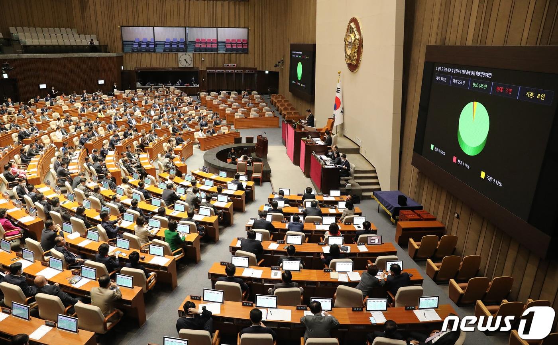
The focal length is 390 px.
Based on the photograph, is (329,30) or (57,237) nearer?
(57,237)

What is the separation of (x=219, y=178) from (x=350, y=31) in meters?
7.78

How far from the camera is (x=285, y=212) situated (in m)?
10.3

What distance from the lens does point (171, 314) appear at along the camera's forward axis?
6.86 metres

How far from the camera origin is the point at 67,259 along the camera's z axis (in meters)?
7.08

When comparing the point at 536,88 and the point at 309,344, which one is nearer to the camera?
the point at 309,344

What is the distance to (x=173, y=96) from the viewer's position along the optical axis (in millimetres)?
28578

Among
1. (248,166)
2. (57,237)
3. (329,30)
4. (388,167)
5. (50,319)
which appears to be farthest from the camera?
(329,30)

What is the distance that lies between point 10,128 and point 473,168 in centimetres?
1783

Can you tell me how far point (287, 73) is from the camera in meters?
28.4

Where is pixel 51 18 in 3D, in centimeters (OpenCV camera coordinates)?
(-1731, -1169, 2986)

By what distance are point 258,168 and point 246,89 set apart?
21033 mm

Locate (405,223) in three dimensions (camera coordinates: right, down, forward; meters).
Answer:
(3.09, 1.24, 9.63)

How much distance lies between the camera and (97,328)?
5.79m

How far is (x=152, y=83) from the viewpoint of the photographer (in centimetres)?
3350

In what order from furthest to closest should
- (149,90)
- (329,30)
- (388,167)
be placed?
(149,90)
(329,30)
(388,167)

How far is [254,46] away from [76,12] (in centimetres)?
1401

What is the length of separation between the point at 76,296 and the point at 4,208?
364 cm

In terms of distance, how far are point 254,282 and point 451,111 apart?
5787 millimetres

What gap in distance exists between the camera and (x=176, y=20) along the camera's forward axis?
31875 millimetres

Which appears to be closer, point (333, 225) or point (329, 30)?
point (333, 225)

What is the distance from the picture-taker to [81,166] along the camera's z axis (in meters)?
14.9

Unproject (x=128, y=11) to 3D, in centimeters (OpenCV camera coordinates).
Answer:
(-1195, -1272, 3112)
